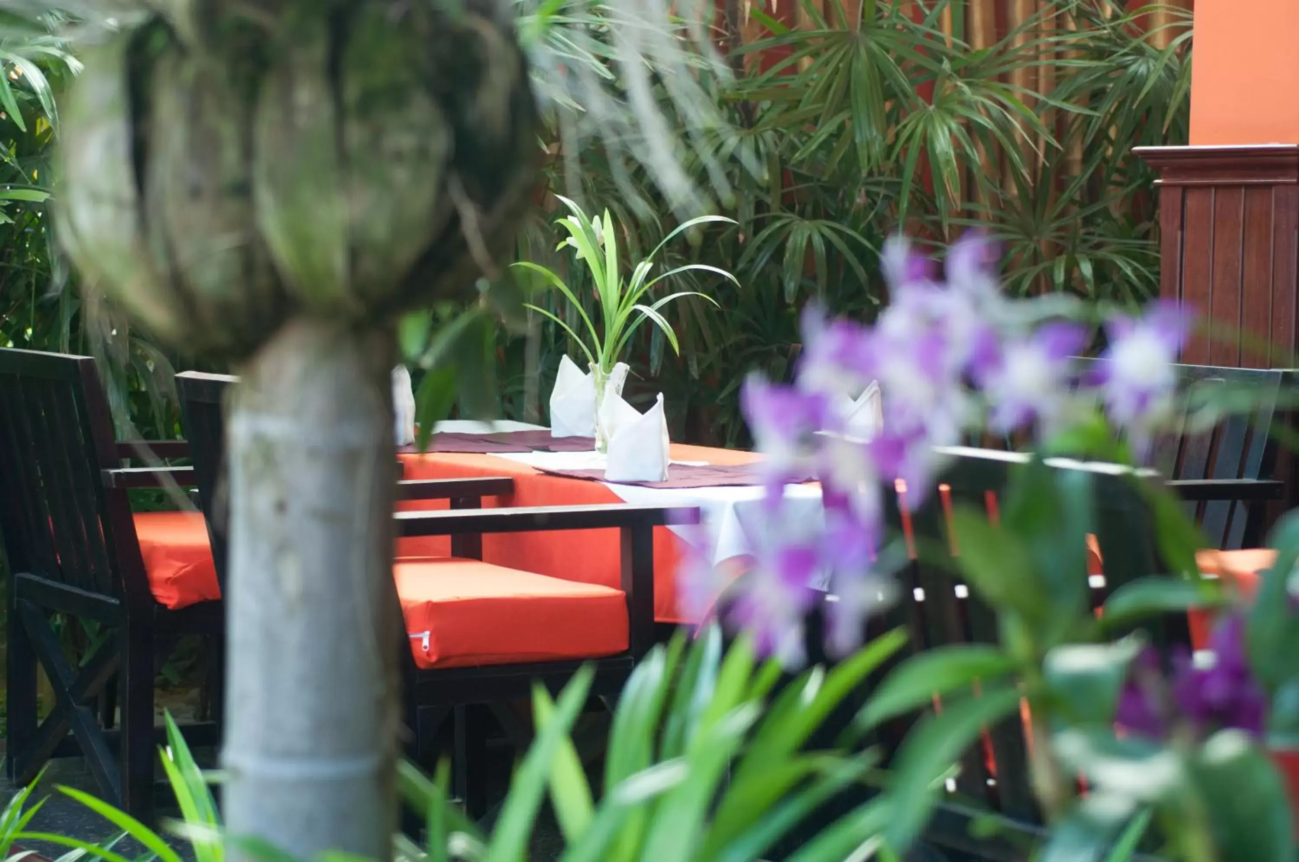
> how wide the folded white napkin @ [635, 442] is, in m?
0.09 metres.
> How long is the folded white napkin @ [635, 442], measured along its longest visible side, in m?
0.13 metres.
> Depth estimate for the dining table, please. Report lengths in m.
4.22 metres.
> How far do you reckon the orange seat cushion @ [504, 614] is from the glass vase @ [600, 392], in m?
0.76 metres.
